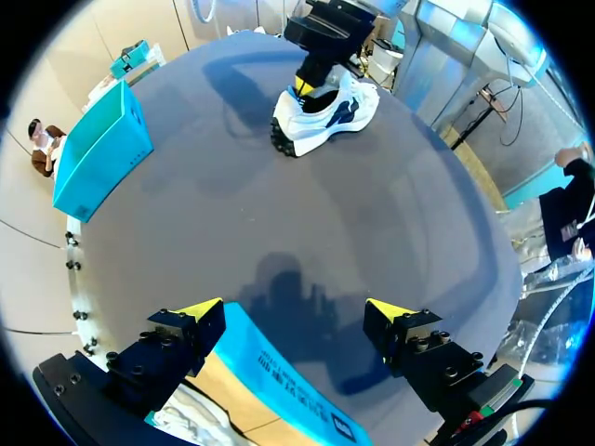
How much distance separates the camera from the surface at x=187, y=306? 27.6 cm
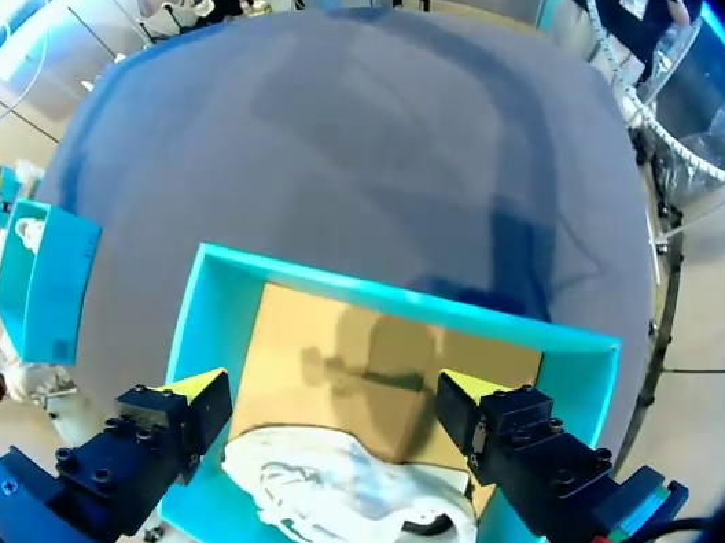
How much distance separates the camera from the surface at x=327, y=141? 38.7 cm
